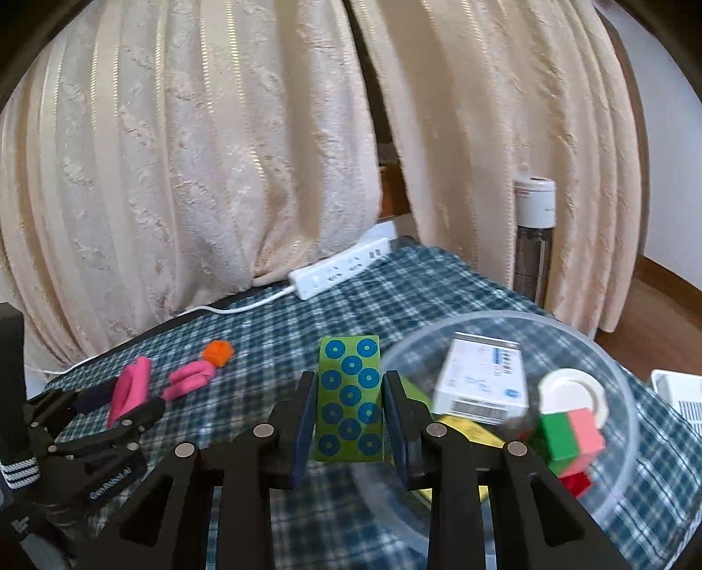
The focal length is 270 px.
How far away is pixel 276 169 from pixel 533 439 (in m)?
0.509

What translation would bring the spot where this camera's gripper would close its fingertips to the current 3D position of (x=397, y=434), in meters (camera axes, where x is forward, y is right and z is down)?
(-0.048, 0.014, 0.004)

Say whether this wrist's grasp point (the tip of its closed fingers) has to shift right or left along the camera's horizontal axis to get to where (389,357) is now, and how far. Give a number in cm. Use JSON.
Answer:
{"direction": "right", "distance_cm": 3.1}

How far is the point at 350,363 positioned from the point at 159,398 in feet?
0.511

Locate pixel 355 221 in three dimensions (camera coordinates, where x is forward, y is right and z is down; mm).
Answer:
(406, 4, -136)

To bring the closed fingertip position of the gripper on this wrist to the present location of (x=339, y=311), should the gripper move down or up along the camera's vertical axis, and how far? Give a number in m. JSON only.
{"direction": "up", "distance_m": 0.033}

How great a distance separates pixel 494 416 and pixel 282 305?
1.178ft

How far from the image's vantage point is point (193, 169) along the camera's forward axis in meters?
0.313

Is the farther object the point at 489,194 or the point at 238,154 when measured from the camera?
the point at 489,194

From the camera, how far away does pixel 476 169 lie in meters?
0.405

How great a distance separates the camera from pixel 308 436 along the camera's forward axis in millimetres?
88

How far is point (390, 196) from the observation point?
20.79 inches

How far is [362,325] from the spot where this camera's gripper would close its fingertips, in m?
0.207

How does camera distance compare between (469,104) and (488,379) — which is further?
(469,104)

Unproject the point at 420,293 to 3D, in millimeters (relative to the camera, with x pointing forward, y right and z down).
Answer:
(364, 93, -21)

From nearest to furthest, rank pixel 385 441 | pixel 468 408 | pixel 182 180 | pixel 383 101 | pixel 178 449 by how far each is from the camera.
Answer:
pixel 178 449 → pixel 385 441 → pixel 468 408 → pixel 182 180 → pixel 383 101

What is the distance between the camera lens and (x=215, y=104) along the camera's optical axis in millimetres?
295

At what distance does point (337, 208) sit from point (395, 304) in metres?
0.160

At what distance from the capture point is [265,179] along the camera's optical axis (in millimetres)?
408

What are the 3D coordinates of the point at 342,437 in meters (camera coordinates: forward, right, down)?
(0.104, -0.004, 0.054)

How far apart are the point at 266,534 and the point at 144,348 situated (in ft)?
1.826

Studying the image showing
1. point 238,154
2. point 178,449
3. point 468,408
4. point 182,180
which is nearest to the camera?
point 178,449

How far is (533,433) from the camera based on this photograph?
0.398 ft

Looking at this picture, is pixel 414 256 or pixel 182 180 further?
pixel 414 256

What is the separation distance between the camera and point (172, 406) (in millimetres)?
274

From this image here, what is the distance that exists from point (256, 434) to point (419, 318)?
268mm

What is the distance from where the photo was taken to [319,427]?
0.350ft
